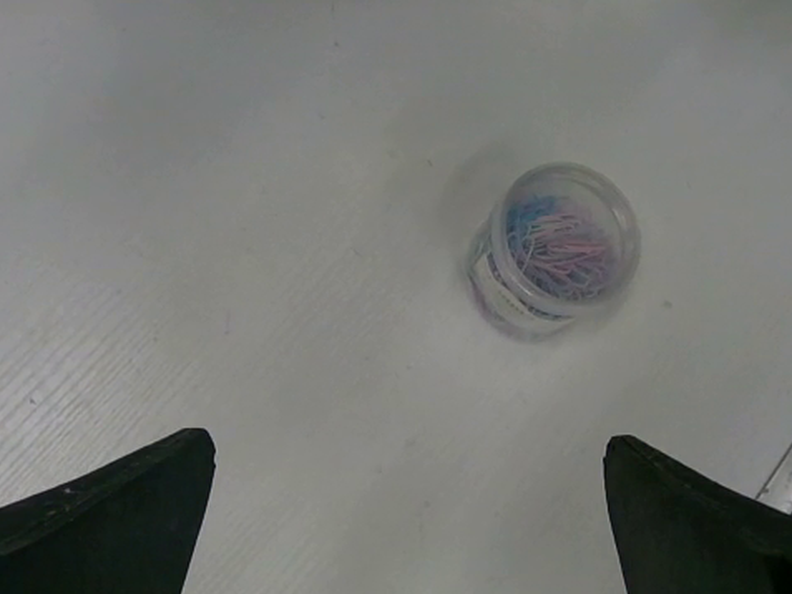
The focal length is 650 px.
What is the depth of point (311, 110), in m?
0.287
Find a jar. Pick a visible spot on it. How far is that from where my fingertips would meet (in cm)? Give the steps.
Where the fingertips would meet: at (404, 445), depth ≈ 14.9 cm
Jar: at (555, 262), depth ≈ 24.8 cm
Forward = object depth - fingertip depth = 24.8 - 14.9 = 9.9 cm
Right of the fingertips ≈ 5.4 cm
Down from the fingertips ≈ -5.8 cm
Straight-line distance = √(forward² + right² + down²) = √(9.9² + 5.4² + (-5.8)²) = 12.7 cm
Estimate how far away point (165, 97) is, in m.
0.275
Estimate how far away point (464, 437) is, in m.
0.282
